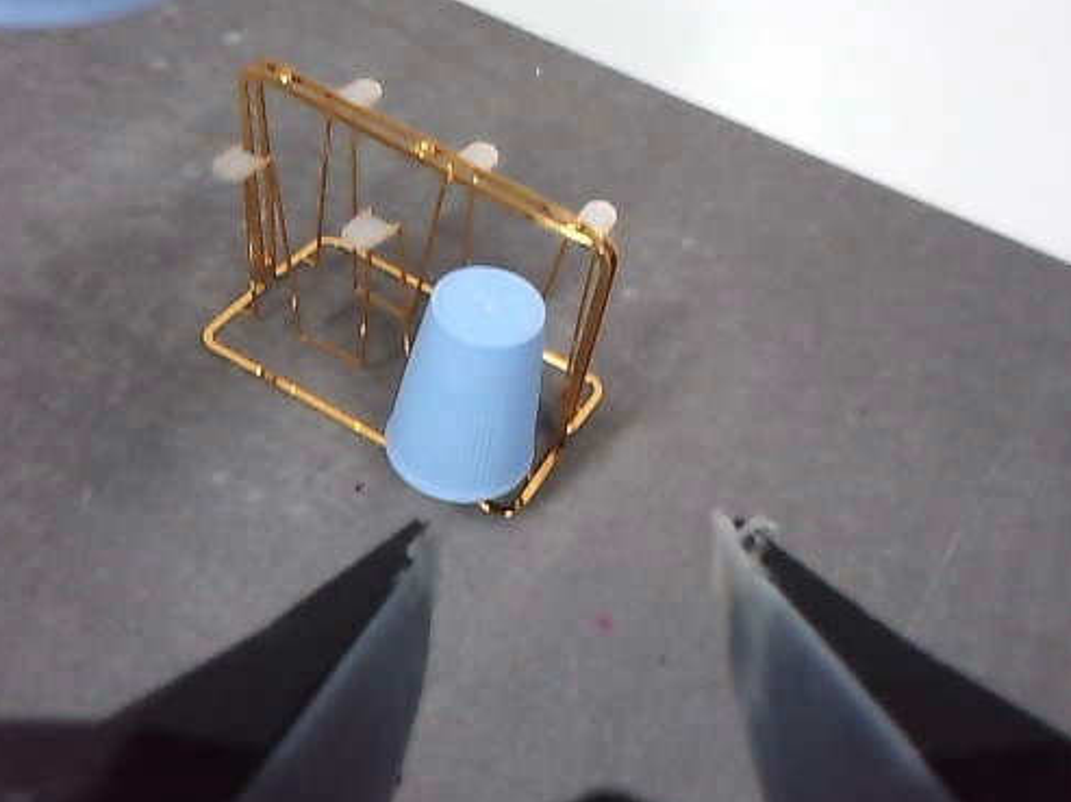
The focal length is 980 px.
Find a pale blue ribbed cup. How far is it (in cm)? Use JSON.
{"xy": [459, 433], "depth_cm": 48.9}
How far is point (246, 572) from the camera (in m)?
0.51
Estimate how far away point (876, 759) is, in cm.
8.4
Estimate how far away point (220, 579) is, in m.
0.50
